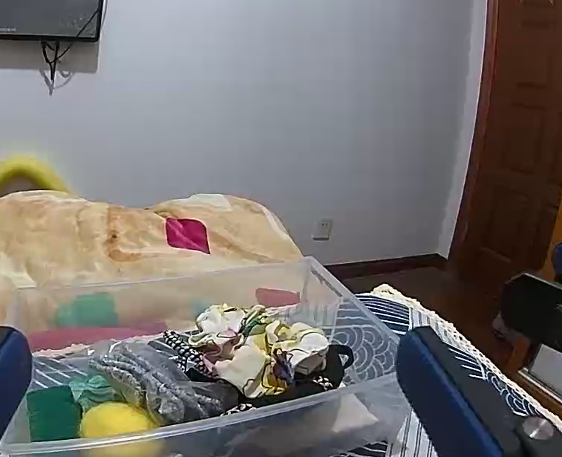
- Report the depth value at the spot at pixel (373, 1).
A) 1.20 m
B) 1.84 m
- B)
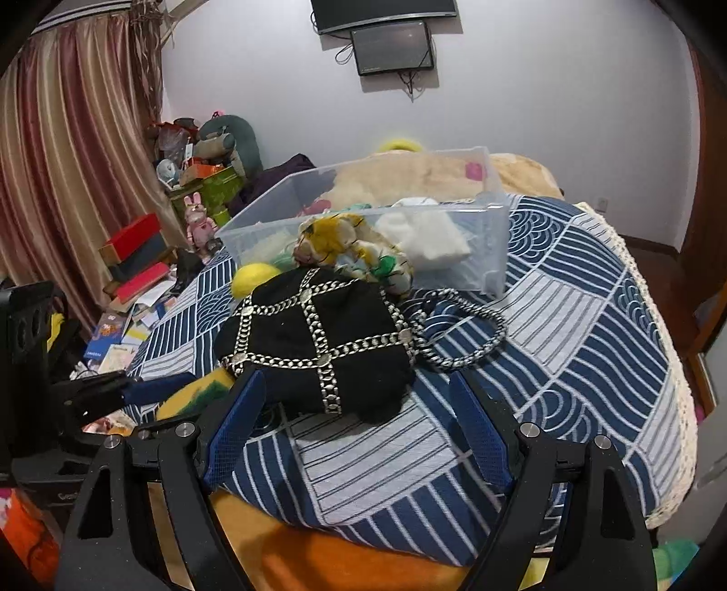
- Report the depth value at the spot at pixel (126, 288).
A) 0.74 m
B) 1.27 m
- A)
